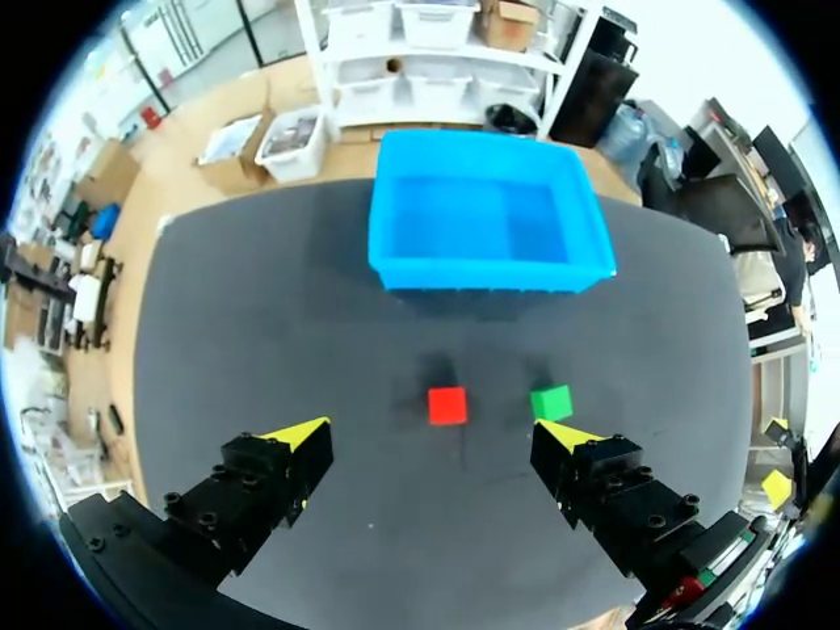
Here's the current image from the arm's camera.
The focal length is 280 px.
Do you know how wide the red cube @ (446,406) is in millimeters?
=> 34 mm
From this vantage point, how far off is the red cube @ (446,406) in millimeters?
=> 228 mm
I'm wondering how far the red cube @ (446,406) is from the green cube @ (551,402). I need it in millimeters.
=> 99 mm
